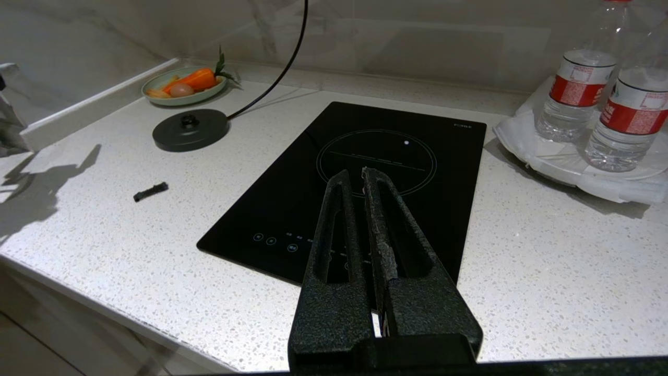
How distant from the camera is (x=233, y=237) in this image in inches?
16.95

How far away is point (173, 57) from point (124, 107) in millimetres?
201

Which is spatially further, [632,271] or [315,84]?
[315,84]

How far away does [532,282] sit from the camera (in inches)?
14.15

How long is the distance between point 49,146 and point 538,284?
0.841m

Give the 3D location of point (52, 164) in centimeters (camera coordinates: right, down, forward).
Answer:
(-50.1, -4.9, 59.7)

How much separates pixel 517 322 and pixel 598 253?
0.149 metres

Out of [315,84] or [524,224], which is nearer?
[524,224]

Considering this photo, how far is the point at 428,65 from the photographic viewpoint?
654 mm

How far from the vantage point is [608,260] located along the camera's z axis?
0.374 m

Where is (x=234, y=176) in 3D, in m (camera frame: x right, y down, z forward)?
(-0.159, -0.024, 0.537)

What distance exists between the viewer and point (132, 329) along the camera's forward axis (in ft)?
1.223

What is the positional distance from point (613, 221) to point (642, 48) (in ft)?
0.671

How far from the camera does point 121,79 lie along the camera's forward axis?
76.4cm

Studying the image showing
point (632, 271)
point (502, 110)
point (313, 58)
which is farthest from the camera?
point (313, 58)

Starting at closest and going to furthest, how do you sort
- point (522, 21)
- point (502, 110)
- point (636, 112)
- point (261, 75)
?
point (636, 112) < point (522, 21) < point (502, 110) < point (261, 75)

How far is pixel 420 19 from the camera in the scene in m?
0.609

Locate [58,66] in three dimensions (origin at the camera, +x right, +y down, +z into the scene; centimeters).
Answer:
(-53.2, -24.3, 64.6)

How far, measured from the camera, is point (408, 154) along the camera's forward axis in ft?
1.788

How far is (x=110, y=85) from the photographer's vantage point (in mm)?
745

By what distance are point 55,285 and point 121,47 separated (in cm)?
56.7

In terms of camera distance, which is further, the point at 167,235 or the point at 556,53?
the point at 556,53

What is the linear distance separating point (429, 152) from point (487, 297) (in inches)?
10.35
